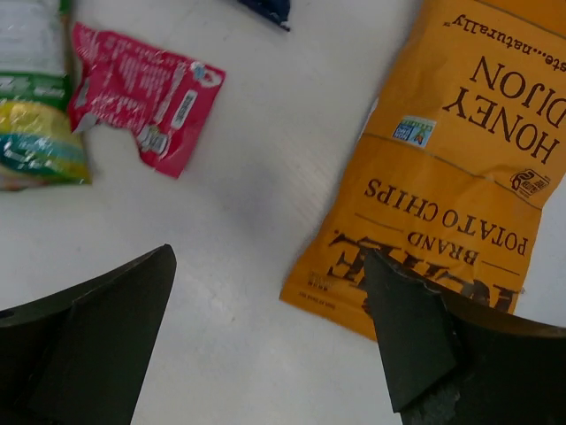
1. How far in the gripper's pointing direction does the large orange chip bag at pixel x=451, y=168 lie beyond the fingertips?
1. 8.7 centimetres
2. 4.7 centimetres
1.
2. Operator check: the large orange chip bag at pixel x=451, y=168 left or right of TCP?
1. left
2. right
2.
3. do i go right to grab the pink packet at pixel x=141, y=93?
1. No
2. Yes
1.
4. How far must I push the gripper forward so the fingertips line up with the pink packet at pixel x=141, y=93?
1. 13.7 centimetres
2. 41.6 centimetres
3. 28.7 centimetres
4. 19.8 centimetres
1.
